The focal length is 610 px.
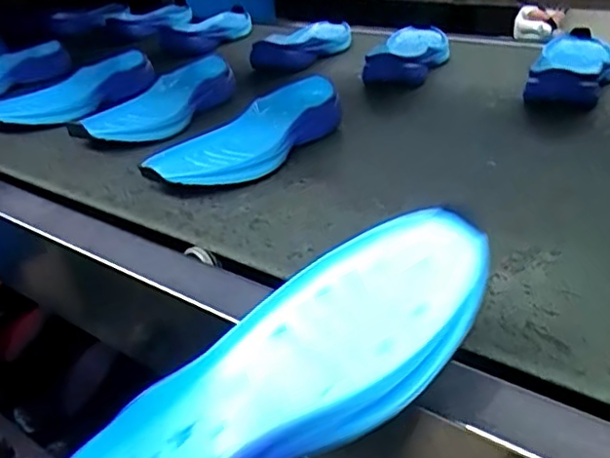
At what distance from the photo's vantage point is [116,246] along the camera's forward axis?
471 mm

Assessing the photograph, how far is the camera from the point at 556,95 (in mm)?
723

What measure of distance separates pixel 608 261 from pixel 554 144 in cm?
23.8

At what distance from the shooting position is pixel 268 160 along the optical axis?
59.8 cm

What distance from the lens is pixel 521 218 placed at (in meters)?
0.49

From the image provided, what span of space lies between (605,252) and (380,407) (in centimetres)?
26.0

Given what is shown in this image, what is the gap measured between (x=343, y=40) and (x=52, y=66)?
0.49 m

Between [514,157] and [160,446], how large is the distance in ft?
1.49

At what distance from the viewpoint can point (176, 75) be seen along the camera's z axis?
2.673 feet

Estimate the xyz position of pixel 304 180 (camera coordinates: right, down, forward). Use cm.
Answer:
(0.0, -4.6, 57.8)

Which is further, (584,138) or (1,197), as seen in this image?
(584,138)

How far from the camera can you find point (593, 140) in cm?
63.3

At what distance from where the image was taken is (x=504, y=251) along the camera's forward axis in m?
0.44

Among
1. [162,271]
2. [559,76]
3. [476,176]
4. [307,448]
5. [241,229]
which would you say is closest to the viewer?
[307,448]

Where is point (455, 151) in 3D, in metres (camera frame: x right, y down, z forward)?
(0.155, -0.080, 0.629)

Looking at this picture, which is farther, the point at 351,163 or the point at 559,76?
the point at 559,76

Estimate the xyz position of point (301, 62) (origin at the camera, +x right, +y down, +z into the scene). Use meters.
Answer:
(-0.005, -0.260, 0.955)

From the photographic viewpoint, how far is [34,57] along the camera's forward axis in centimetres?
94.3

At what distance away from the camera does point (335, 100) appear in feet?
2.25

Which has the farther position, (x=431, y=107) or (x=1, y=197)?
(x=431, y=107)

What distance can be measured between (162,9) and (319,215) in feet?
2.94

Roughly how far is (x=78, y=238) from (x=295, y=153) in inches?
9.58

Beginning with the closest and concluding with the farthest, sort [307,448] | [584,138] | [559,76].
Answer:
[307,448], [584,138], [559,76]
